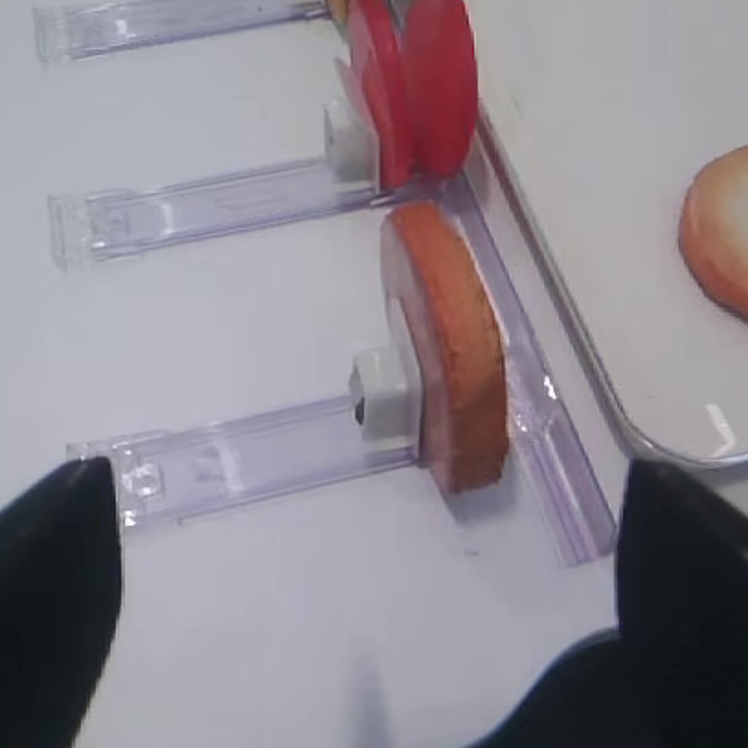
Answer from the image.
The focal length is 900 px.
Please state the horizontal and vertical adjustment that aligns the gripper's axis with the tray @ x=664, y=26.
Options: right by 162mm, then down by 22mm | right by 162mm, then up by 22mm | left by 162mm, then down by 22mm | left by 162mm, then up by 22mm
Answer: right by 162mm, then up by 22mm
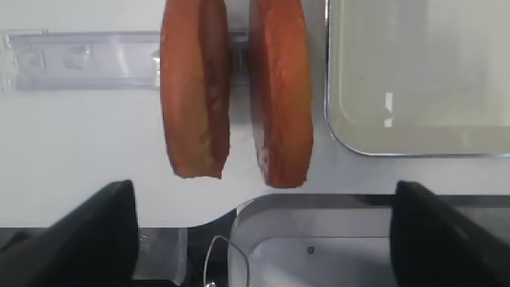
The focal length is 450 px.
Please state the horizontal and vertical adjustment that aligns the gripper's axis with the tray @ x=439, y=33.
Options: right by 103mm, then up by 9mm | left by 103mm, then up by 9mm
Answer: right by 103mm, then up by 9mm
